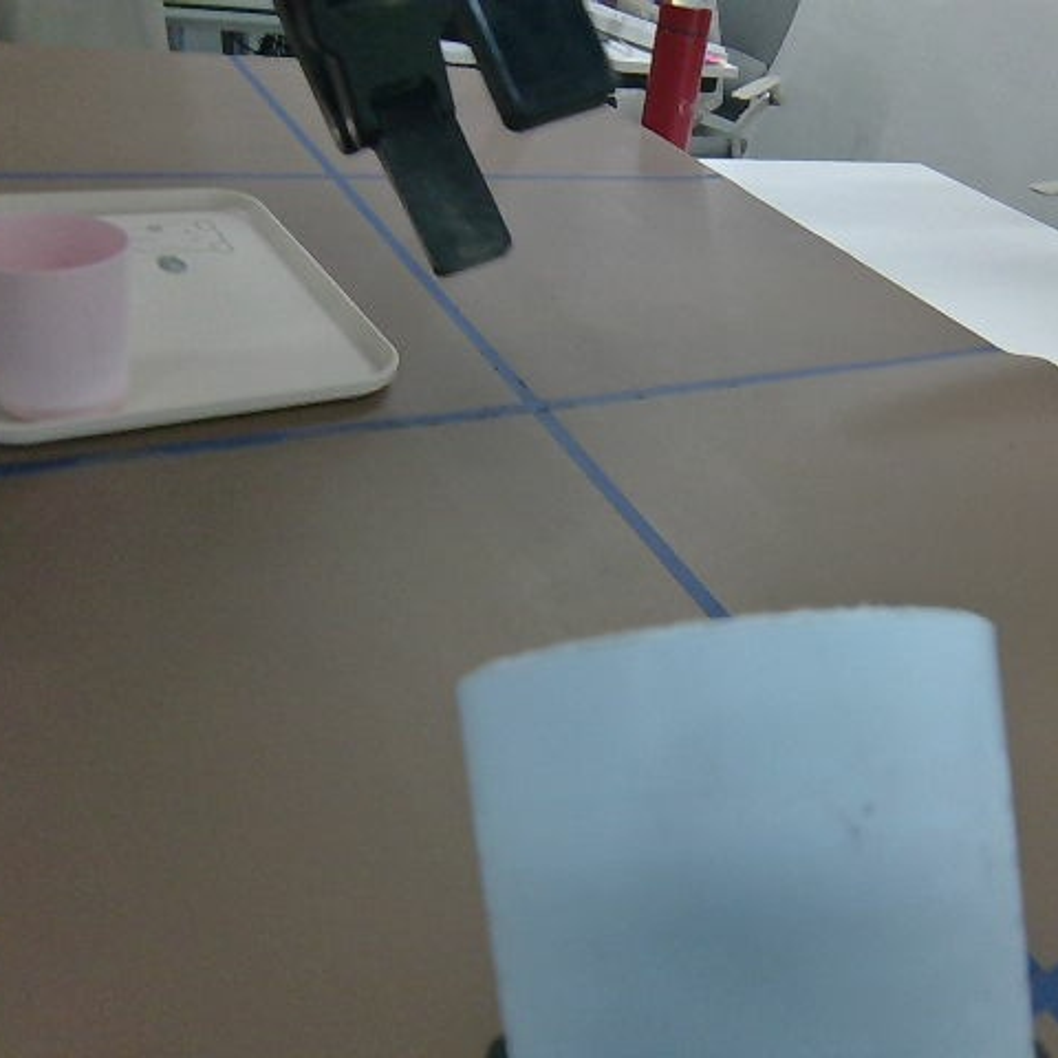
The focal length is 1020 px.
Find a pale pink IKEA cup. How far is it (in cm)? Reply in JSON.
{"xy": [49, 298], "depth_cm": 45.4}
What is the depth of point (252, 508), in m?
0.470
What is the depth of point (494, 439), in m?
0.558
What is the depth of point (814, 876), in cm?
8.8
